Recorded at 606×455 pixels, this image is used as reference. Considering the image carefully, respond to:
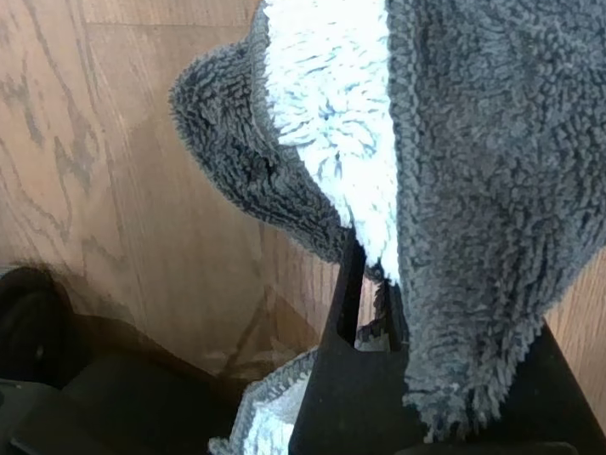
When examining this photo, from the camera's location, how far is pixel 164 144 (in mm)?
482

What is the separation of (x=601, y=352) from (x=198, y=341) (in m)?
0.403

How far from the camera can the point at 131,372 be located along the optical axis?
50.3 cm

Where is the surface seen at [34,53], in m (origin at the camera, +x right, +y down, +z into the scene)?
(-0.214, -0.141, 0.461)

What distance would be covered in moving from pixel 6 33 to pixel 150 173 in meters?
0.152

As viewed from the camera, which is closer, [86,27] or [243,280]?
[86,27]

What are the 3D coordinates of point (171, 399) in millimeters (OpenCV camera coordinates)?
(-111, 146, 497)

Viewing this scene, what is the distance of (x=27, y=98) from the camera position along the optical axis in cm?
47.9

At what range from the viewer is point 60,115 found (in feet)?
1.581

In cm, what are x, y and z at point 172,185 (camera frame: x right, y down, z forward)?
(-11.3, -3.8, 49.8)

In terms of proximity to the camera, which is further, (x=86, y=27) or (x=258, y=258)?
(x=258, y=258)

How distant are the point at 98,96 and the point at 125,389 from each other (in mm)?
242

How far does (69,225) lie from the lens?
1.736 feet

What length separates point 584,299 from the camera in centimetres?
50.0

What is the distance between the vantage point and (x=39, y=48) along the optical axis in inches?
18.08

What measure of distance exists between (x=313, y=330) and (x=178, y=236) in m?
0.156

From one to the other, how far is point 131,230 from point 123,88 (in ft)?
0.425

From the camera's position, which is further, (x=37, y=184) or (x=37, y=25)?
(x=37, y=184)

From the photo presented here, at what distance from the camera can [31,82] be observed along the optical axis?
473 mm

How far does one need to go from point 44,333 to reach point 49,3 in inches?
11.24

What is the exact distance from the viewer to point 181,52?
0.445 m
